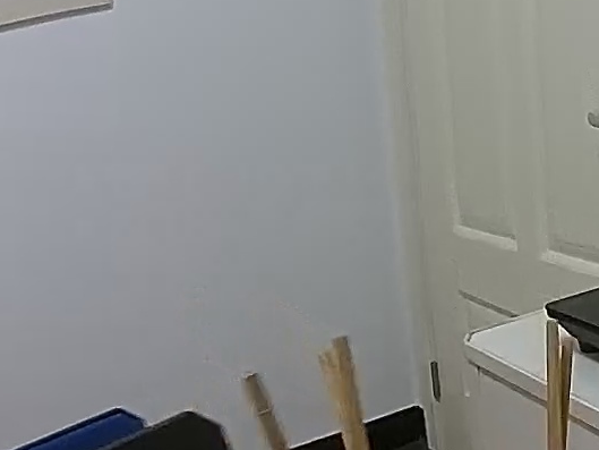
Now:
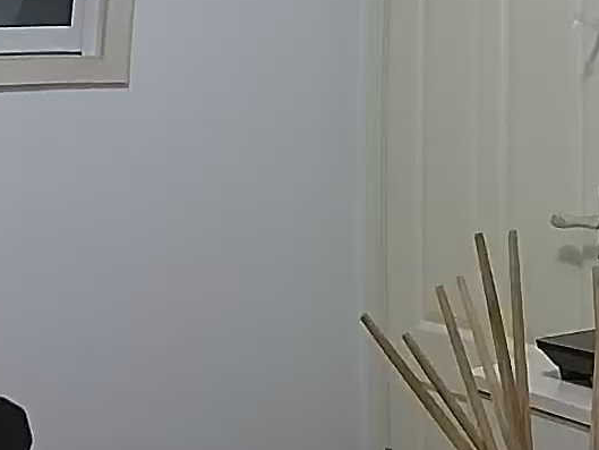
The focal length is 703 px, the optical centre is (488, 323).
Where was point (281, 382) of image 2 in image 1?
[313, 300]
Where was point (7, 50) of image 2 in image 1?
out of view
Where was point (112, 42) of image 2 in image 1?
out of view
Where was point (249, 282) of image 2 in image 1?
[268, 198]
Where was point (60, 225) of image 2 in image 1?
[55, 165]
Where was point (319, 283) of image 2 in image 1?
[347, 190]
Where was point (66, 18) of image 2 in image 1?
out of view
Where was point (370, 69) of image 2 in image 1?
out of view
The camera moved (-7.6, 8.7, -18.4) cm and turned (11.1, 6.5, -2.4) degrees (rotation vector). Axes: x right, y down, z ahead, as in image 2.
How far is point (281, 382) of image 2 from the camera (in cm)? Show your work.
Same point in image 1: (313, 300)
Lens distortion: too large to triangulate
Depth ≈ 180.7 cm
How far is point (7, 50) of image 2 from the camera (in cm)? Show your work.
Same point in image 1: out of view, so can't triangulate
Depth ≈ 129.2 cm
